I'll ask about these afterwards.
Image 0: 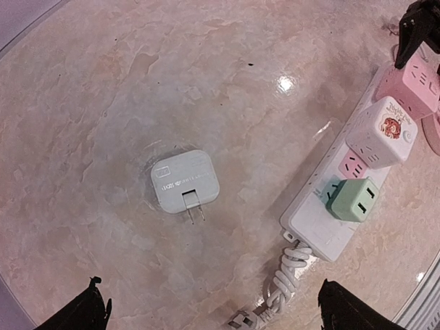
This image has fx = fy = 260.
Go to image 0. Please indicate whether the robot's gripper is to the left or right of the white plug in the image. left
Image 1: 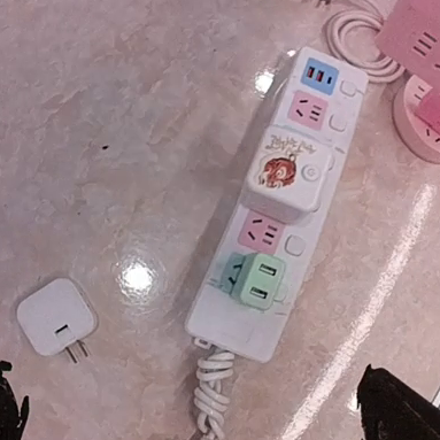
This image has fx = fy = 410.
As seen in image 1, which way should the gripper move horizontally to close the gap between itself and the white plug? left
